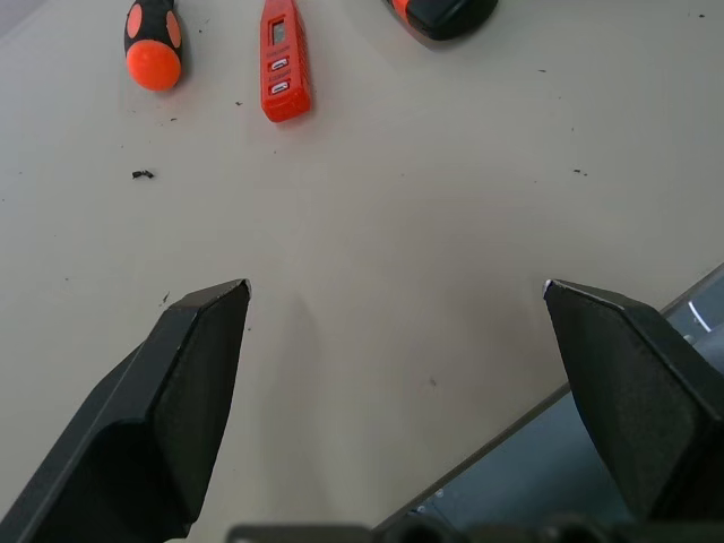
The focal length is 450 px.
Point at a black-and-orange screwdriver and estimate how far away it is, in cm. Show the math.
Pixel: (152, 33)
Opposite edges: (125, 45), (181, 45)
Apparent size = 181 − 125 = 56 px
Physical size ≈ 2.3 cm
Depth = focal length × physical size / apparent size = 450 × 2.3 / 56 = 18.5 cm
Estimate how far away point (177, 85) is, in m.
0.198
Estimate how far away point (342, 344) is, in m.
0.118
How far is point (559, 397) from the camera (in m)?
0.098
